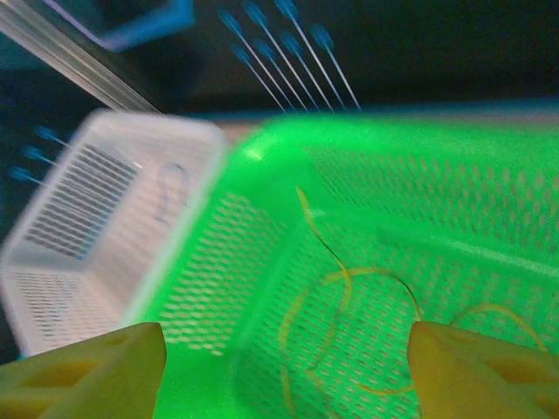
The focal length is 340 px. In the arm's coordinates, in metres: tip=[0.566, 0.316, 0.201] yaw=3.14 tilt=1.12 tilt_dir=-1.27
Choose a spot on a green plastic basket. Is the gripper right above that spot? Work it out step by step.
Green plastic basket: pixel (449, 207)
Where the gripper would land: (428, 391)
Gap right in the picture: about 0.046 m
Gap up in the picture: about 0.105 m
Picture right, in the arm's axes = (cos(yaw), sin(yaw)) = (cos(3.14), sin(3.14)) = (-1.000, 0.002)
Picture up, in the arm's axes = (-sin(yaw), cos(yaw)) = (-0.002, -1.000)
Move = gap right * picture right + gap up * picture up = 0.046 * (-1.000, 0.002) + 0.105 * (-0.002, -1.000) = (-0.046, -0.105) m
New position = tip + move = (0.566, 0.316) + (-0.046, -0.105) = (0.520, 0.211) m
Distance to move = sqrt((-0.046)^2 + (-0.105)^2) = 0.115 m
Lined up (within 0.02 m)? 0.115 >= 0.02, so no
